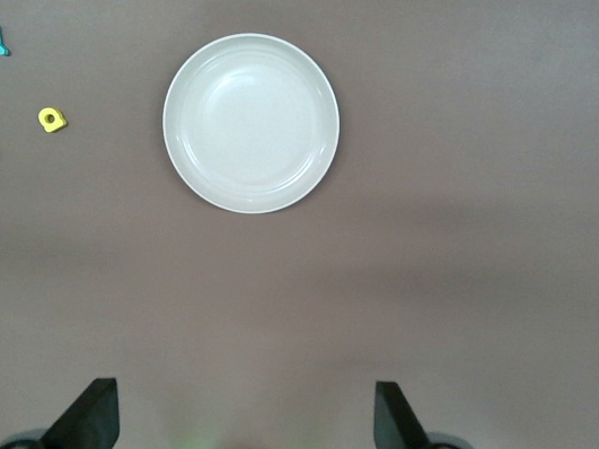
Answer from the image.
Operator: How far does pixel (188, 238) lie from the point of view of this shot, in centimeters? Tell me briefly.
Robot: The camera sees pixel (188, 238) at a depth of 55.1 centimeters.
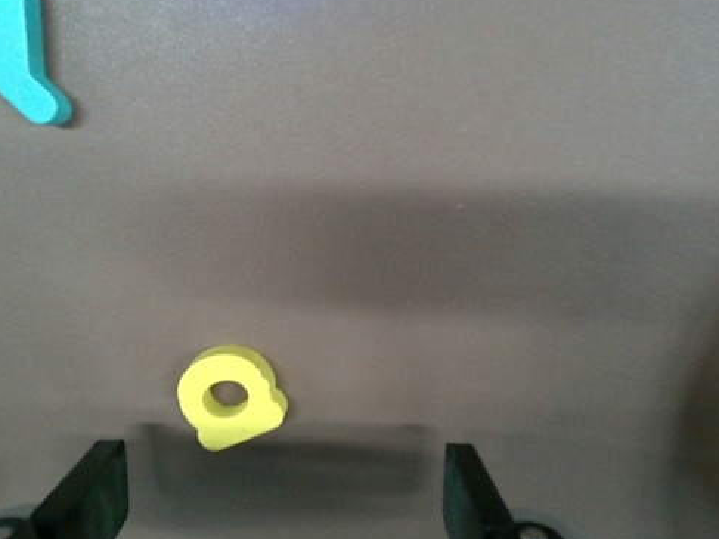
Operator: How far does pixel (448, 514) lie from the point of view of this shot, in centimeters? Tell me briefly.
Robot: The camera sees pixel (448, 514) at a depth of 14.8 centimeters.
